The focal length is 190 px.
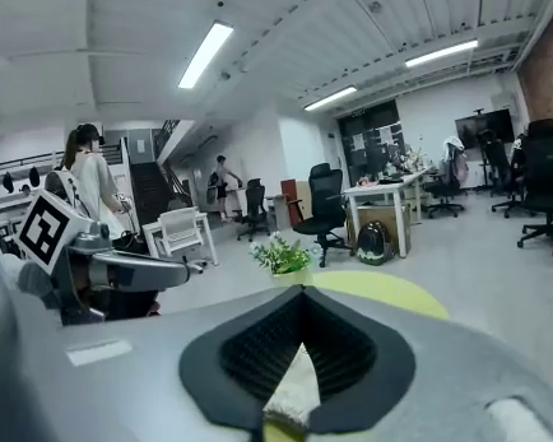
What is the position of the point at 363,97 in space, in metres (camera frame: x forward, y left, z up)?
(3.826, -2.121, 3.034)

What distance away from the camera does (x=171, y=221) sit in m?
2.259

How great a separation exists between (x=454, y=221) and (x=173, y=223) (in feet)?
12.470

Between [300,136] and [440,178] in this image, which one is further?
[300,136]

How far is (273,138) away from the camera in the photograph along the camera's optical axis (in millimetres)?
3910

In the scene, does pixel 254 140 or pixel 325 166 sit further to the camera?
pixel 254 140

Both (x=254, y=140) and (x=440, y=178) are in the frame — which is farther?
(x=254, y=140)

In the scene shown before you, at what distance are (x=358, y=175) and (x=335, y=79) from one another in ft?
8.391

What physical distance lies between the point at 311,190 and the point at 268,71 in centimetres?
222.3

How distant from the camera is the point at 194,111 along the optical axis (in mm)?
3462

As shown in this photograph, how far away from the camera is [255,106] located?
4001 mm

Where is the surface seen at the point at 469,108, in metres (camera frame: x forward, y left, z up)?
(2.484, -4.171, 2.313)

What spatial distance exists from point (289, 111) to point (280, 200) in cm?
207.7

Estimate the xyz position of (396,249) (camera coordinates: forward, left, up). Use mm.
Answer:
(1790, -1243, -328)

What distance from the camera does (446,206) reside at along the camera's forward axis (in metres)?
2.409

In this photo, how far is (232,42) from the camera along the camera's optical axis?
73.22 inches

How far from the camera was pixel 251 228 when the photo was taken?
14.131 ft

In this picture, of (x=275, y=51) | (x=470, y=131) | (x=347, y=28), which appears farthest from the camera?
(x=470, y=131)

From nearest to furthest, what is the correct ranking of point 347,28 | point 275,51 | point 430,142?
point 347,28 → point 275,51 → point 430,142

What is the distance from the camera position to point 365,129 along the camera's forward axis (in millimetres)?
4473

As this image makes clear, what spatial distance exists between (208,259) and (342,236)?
6.797 feet

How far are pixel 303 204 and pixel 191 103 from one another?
3.150 meters

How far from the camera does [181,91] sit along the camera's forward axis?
282.9 cm
